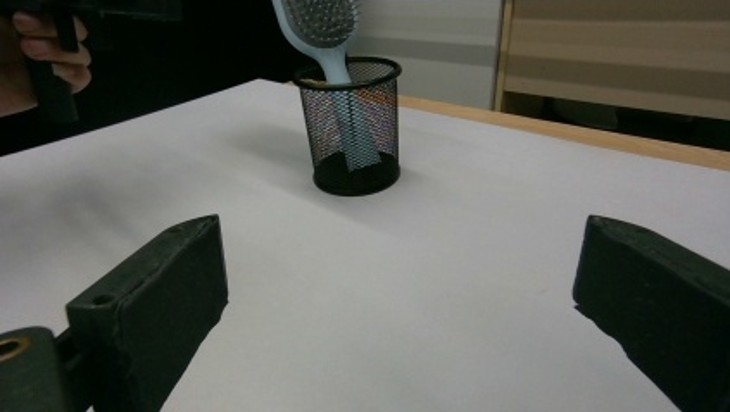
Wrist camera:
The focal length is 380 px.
Question: depth from camera for the light blue hairbrush seen at (323, 24)
(in millimeters) Leave out the unit.
Answer: 313

Question: Using depth, how far is the light blue hairbrush seen at (323, 24) from the spot at pixel (566, 76) (millimeters)? Leave out the unit.
Answer: 1262

Question: Judging from the image, how far is the spot at pixel (371, 23) from the spot at pixel (207, 111) (millimeters)? Leave out the unit.
Answer: 1331

Question: Work out which of the spot at pixel (620, 140) and the spot at pixel (371, 23) is closer to the camera.
Answer: spot at pixel (620, 140)

Question: what is distance of the spot at pixel (537, 114) to the camera
(in millimeters) Leave out the unit.
Answer: 1856

Question: What distance separates the spot at pixel (365, 340) from the camera (millimeters)? Leave out the unit.
Answer: 204

Question: How far does the spot at pixel (207, 111) lie from the point of view of this shot (millimeters)? Leave out the unit.
Answer: 563

Question: Roughly how far is the spot at pixel (365, 340) from the spot at pixel (620, 140) in the actual scene (millimeters)? Leave out the unit.
Answer: 390

